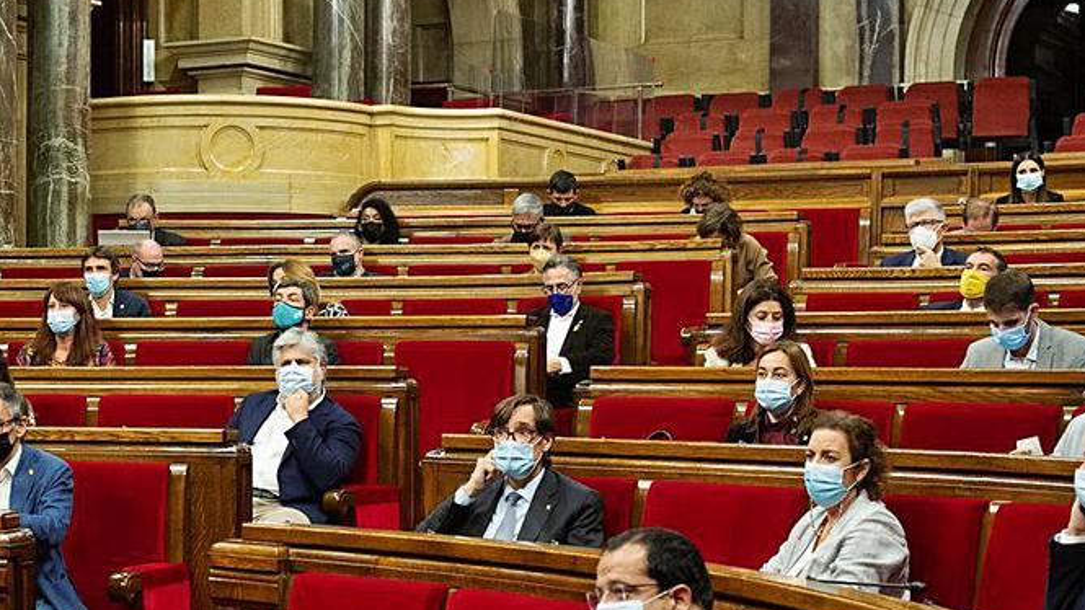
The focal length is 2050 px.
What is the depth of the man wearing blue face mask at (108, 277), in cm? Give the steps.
Endpoints: (92, 249), (134, 318)
True size: about 30.9 cm
Size in pixels = sqrt((134 - 92)^2 + (318 - 249)^2) = 81 px
Depth = focal length * true size / size in pixels = 2050 * 30.9 / 81 = 782.0 cm
